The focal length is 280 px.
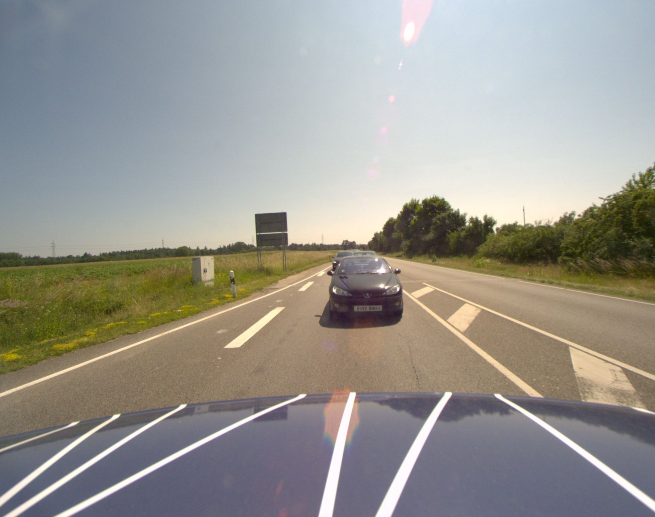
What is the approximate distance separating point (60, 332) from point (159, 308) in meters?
2.61

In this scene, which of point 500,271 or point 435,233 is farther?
point 435,233

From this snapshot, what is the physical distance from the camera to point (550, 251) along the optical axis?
17565 mm

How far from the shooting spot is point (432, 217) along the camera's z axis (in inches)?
1753

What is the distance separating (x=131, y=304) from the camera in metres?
10.1

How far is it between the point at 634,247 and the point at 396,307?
13697 mm

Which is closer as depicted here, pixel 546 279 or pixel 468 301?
pixel 468 301

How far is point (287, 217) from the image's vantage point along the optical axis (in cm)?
2053

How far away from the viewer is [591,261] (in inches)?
525

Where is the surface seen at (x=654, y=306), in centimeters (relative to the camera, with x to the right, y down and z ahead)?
(839, 122, 650)

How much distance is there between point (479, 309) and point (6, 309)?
1256cm

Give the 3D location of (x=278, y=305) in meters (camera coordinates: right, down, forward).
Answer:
(-1.47, 1.46, 9.01)

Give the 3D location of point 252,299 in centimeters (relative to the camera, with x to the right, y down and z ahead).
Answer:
(-271, 151, 1090)

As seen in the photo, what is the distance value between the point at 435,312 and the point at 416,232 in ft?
140

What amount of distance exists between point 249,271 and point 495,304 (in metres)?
14.7

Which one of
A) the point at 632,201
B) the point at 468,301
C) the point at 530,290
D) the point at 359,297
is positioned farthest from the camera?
the point at 632,201

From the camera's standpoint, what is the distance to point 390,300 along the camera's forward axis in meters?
5.98

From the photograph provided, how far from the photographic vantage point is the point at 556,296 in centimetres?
834

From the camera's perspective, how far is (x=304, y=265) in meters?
31.4

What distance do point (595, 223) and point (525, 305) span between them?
460 inches

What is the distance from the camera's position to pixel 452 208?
147ft

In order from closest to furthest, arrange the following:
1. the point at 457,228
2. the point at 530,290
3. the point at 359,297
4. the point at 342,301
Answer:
the point at 359,297 < the point at 342,301 < the point at 530,290 < the point at 457,228
